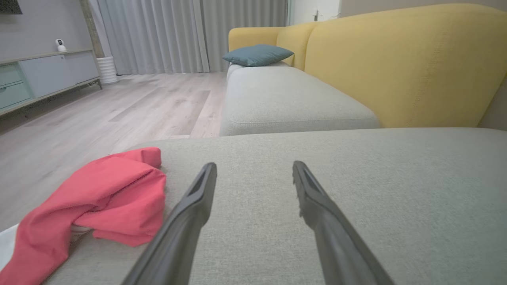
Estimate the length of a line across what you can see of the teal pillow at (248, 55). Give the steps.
Actual size ≈ 64.3 cm
Edge pixels: (222, 57), (293, 53)
Apparent size = √((293 − 222)² + (57 − 53)²) = 71 px
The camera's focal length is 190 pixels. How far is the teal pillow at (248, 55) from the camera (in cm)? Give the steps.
Distance = focal length × actual size ÷ apparent size = 190 × 64.3 ÷ 71 = 172.1 cm
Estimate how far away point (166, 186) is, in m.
0.30
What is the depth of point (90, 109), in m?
1.81
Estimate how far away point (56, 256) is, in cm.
19.7
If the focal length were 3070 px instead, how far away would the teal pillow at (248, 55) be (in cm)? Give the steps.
Distance = focal length × actual size ÷ apparent size = 3070 × 64.3 ÷ 71 = 2780.3 cm
